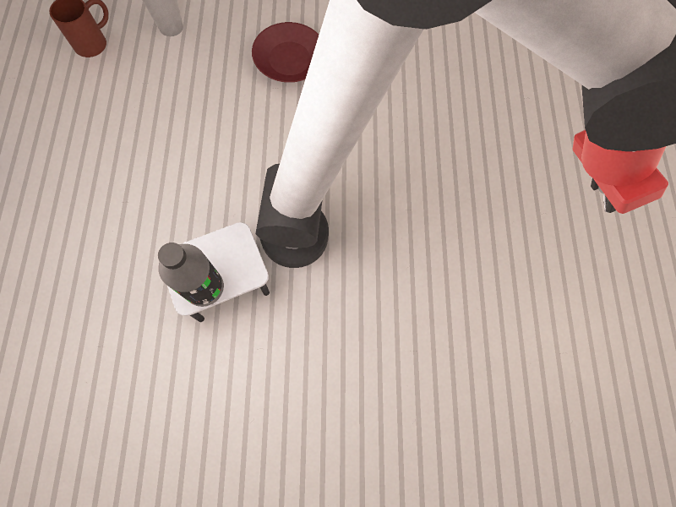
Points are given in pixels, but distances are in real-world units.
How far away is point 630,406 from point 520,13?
737 millimetres

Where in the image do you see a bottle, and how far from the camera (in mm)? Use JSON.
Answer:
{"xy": [189, 274], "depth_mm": 561}

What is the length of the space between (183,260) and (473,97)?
70.4 cm

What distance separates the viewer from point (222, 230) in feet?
2.36

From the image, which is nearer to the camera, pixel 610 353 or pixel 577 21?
pixel 577 21

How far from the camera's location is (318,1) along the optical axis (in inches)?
39.34

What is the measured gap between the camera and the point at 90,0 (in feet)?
2.87

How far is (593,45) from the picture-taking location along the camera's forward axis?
0.996 feet

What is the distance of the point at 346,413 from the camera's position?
73.5cm

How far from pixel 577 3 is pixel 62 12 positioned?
969 millimetres

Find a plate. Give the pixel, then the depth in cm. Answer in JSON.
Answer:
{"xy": [285, 51], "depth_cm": 94.8}

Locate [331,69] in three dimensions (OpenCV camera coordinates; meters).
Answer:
(-0.005, -0.147, 0.357)

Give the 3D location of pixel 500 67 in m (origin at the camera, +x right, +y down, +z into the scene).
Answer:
(0.352, -0.403, 0.967)

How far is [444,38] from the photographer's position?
3.227 ft

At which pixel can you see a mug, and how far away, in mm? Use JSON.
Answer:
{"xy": [82, 28], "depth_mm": 863}

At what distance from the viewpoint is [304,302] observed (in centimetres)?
78.9

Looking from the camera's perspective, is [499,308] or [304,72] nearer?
[499,308]

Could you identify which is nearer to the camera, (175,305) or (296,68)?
(175,305)

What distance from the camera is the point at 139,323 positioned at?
764 millimetres

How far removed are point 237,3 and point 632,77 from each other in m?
0.90
